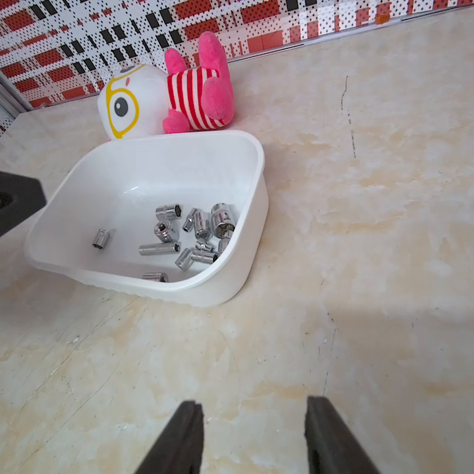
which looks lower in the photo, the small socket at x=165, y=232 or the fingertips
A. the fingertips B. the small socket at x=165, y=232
A
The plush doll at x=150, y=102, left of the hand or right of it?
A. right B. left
B
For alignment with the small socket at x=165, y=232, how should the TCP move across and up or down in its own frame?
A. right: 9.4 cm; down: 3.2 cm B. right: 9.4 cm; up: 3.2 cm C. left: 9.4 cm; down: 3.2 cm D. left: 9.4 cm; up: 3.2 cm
C
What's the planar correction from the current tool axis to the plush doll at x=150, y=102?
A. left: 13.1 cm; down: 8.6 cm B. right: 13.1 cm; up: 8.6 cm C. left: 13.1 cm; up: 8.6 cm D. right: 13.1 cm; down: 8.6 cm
C
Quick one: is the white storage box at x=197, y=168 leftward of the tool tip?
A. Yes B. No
A
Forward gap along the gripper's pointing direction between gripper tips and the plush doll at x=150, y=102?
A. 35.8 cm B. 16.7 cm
A
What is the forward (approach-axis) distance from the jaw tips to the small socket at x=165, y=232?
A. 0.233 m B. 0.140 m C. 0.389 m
A
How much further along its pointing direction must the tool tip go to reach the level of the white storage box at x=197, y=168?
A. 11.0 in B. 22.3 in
A
